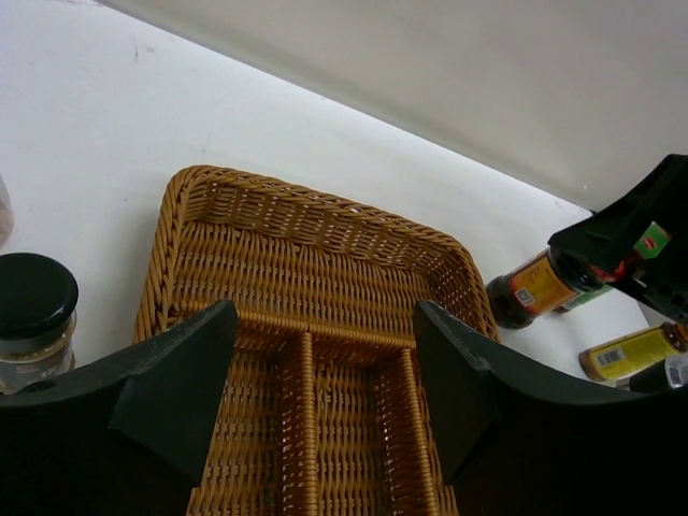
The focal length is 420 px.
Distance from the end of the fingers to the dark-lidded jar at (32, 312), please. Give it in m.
Around 0.126 meters

